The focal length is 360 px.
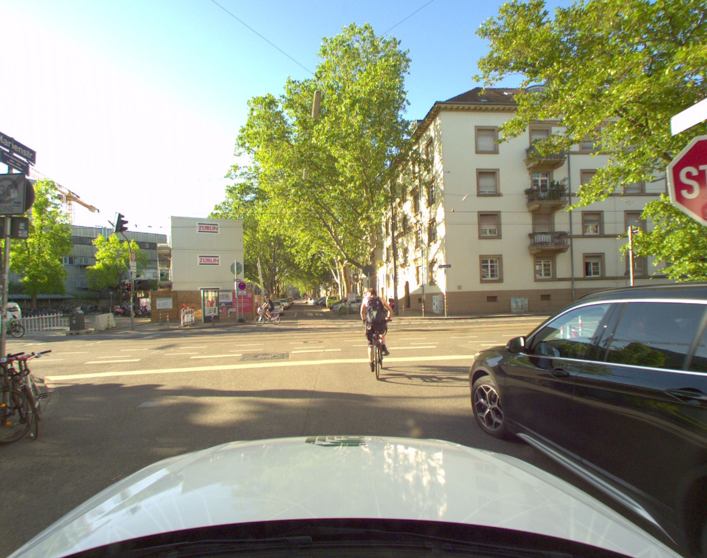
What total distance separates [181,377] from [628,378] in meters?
7.67

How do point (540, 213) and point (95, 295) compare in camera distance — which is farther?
point (95, 295)

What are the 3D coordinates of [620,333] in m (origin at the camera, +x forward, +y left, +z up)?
(2.56, -1.79, -0.37)

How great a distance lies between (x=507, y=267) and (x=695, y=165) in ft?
81.7

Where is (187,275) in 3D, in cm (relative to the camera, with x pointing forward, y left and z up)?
(3010, 1433, 31)

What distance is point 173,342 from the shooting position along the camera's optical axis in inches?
559

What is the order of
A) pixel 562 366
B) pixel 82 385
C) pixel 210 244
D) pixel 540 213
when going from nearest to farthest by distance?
1. pixel 562 366
2. pixel 82 385
3. pixel 540 213
4. pixel 210 244

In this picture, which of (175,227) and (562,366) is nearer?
(562,366)

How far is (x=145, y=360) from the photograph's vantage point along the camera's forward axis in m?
9.88

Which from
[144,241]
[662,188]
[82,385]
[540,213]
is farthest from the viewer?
[144,241]

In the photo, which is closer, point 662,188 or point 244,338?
point 662,188

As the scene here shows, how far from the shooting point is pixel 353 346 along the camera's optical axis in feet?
37.8

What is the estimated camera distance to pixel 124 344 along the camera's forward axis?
543 inches

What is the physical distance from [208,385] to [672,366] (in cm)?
667

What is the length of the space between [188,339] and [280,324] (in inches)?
332

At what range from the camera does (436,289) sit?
28772 mm

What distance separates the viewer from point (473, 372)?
4513 millimetres

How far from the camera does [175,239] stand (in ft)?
98.0

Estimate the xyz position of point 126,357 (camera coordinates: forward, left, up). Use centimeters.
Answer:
(1045, 695, -237)

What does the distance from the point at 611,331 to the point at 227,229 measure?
107 feet

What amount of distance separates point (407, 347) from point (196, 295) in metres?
23.1

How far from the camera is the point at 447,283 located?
26836 mm

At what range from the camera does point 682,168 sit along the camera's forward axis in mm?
3966
